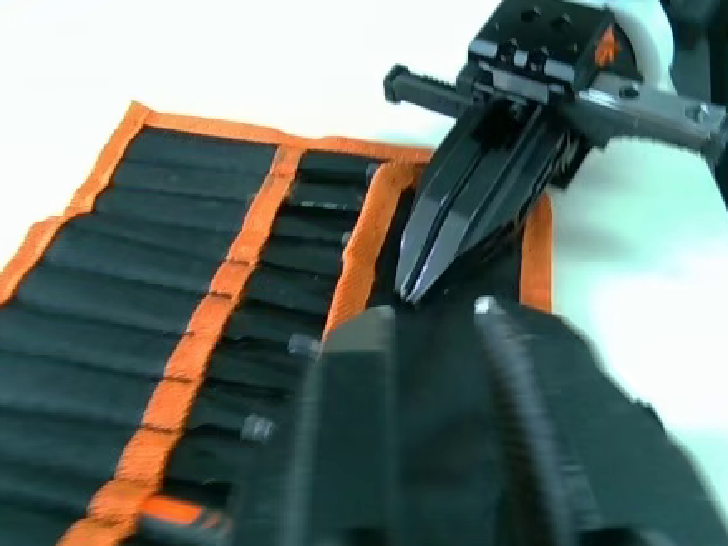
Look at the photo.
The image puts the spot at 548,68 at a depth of 19.1 centimetres.
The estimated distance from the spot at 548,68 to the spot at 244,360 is 12.3 centimetres.
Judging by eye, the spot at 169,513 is 15.4 centimetres from the camera.
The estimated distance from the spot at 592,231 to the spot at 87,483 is 17.2 centimetres.
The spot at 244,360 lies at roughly 18.9 centimetres from the camera.
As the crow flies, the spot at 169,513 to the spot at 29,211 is 12.9 centimetres.
